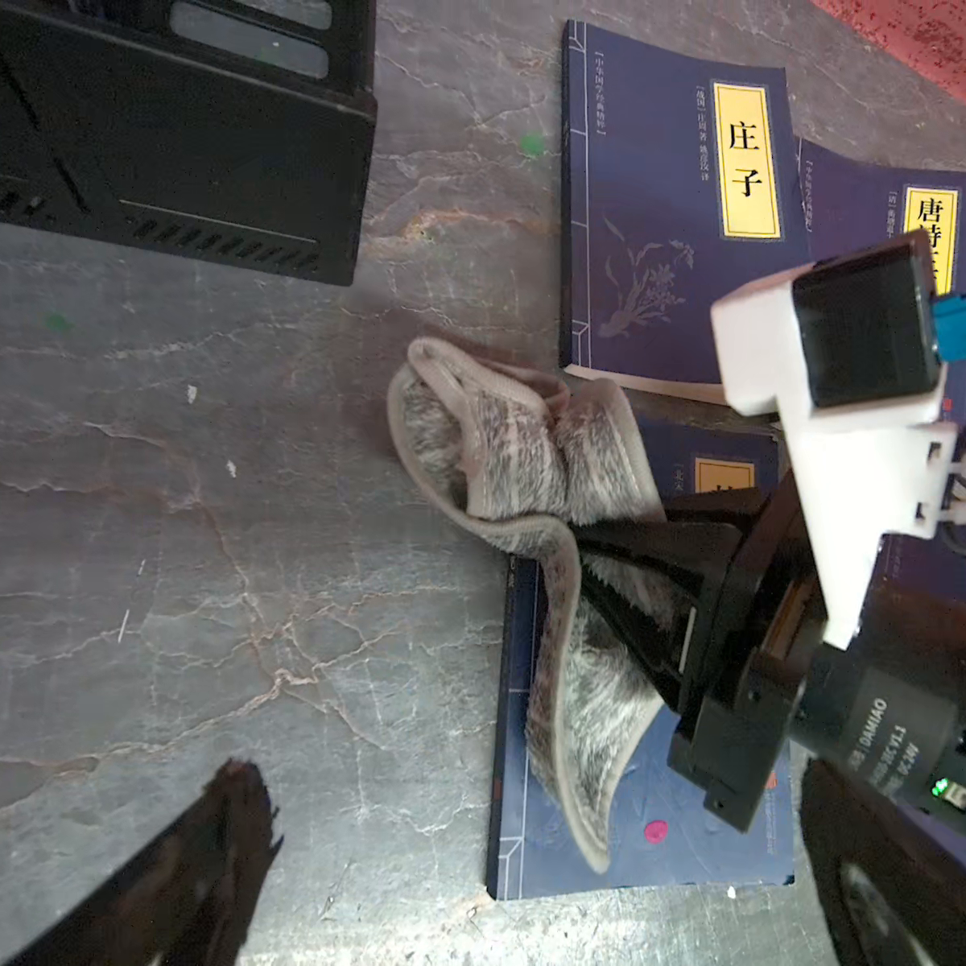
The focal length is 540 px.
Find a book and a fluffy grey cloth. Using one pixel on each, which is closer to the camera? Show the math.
Book: at (679, 196), depth ≈ 28.5 cm
Fluffy grey cloth: at (529, 460), depth ≈ 19.3 cm
Comparison: 19.3 < 28.5
Closer: fluffy grey cloth
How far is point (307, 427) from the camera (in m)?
0.210
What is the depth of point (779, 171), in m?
0.297
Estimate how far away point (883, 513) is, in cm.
13.6
